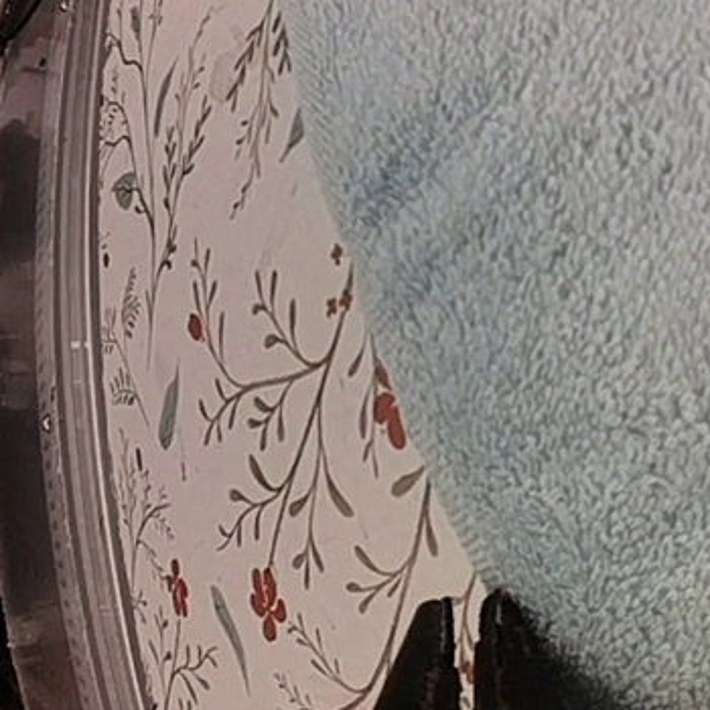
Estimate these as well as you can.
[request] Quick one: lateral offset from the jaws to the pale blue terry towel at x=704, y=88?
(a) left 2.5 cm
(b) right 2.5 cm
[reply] b
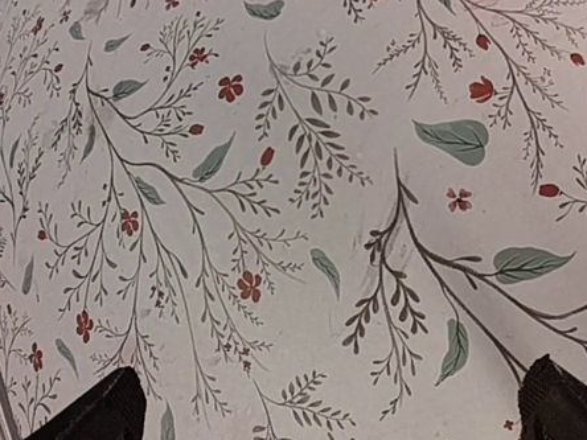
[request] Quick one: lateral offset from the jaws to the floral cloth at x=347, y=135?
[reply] Right 0.8 cm
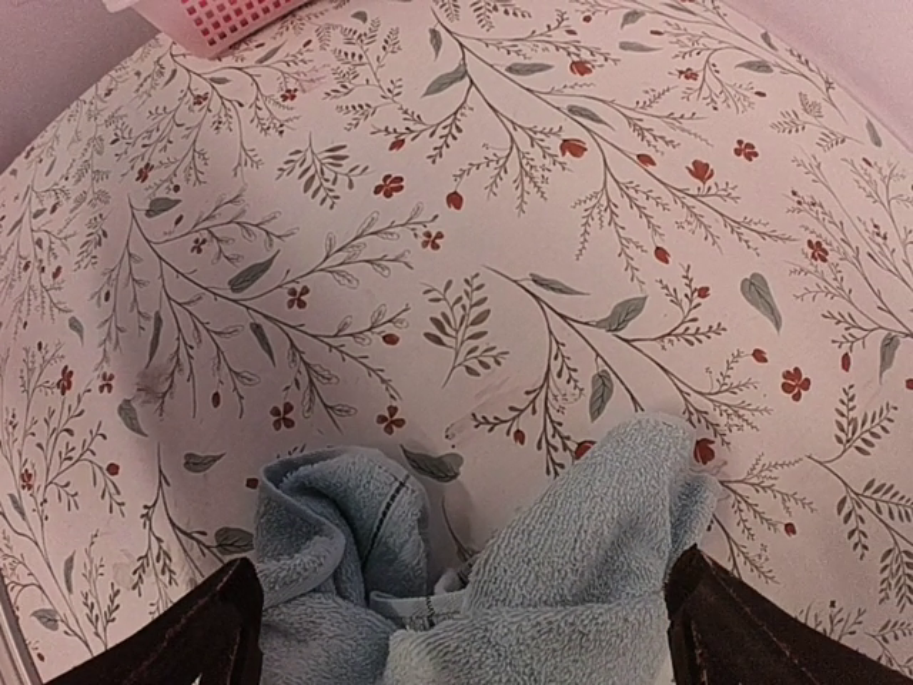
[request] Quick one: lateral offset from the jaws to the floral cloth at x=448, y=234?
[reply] Left 0.6 cm
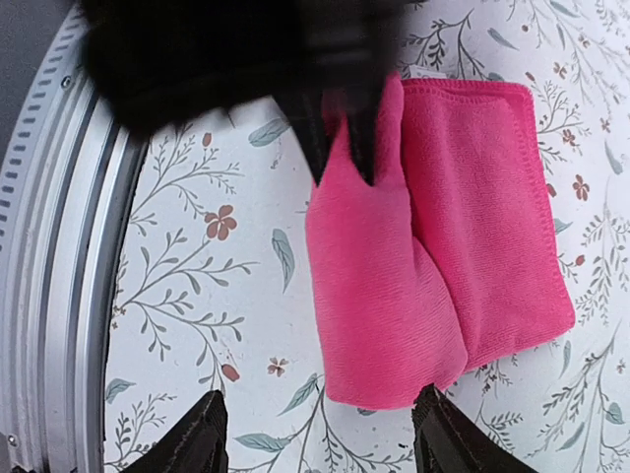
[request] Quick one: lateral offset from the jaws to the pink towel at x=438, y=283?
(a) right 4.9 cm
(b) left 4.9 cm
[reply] a
